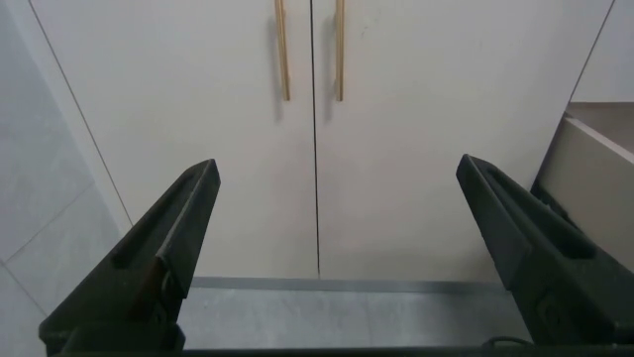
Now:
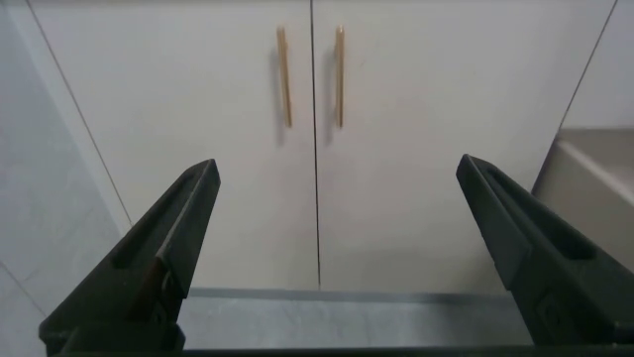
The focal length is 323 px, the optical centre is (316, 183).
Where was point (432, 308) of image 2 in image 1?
[433, 298]
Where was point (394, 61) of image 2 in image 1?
[397, 32]
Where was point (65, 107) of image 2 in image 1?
[55, 83]
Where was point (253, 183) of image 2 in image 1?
[250, 165]
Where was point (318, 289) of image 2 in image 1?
[318, 277]
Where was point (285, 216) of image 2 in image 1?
[284, 200]
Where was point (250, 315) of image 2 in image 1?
[247, 306]
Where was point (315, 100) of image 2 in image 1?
[314, 75]
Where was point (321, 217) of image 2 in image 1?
[320, 201]
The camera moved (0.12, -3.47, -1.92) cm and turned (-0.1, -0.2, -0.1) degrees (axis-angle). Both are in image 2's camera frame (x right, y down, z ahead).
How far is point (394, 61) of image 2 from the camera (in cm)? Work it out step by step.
Same point in image 1: (397, 32)
Lens distortion: small
Corrected for the turn = (397, 32) rotated by (0.1, 0.2, 0.1) degrees = (399, 31)
Shift in y = 31 − 61 = -30 px
Pixels from centre = 31 − 183 = -152 px
Depth = (focal length × move down − pixels from centre × move ahead) / shift = (323 × (-3.47) − (-152) × (-1.92)) / (-30) = (-1120.81 − 291.84) / (-30) = -1412.65 / (-30) = 47.1 cm
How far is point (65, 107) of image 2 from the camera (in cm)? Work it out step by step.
Same point in image 1: (55, 83)
Lens distortion: small
Corrected for the turn = (55, 83) rotated by (0.1, 0.2, 0.1) degrees = (57, 82)
Shift in y = 82 − 107 = -25 px
Pixels from centre = 82 − 183 = -101 px
Depth = (focal length × move down − pixels from centre × move ahead) / shift = (323 × (-3.47) − (-101) × (-1.92)) / (-25) = (-1120.81 − 193.92) / (-25) = -1314.73 / (-25) = 52.6 cm
